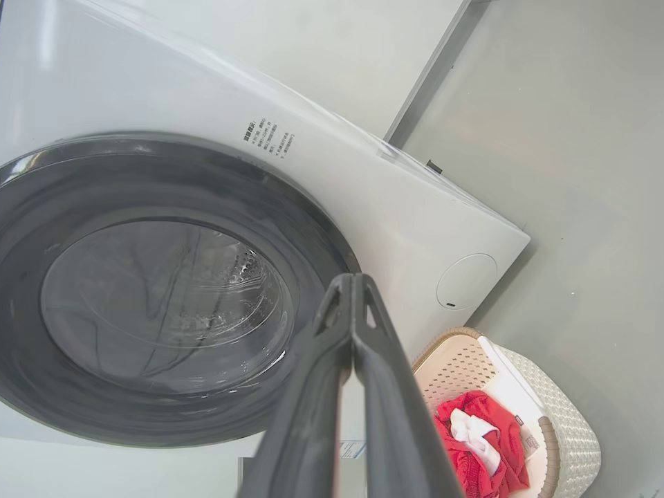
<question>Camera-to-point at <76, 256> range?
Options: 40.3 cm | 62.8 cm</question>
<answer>40.3 cm</answer>
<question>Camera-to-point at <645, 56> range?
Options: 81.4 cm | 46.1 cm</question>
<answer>46.1 cm</answer>
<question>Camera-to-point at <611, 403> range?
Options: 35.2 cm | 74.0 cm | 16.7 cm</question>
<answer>35.2 cm</answer>
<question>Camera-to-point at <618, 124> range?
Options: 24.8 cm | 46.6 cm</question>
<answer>46.6 cm</answer>
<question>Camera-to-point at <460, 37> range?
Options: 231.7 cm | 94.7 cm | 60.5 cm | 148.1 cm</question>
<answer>94.7 cm</answer>
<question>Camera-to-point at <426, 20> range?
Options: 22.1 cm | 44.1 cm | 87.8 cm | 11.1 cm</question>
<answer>87.8 cm</answer>
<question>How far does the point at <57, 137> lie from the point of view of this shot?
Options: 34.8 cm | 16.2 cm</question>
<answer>34.8 cm</answer>
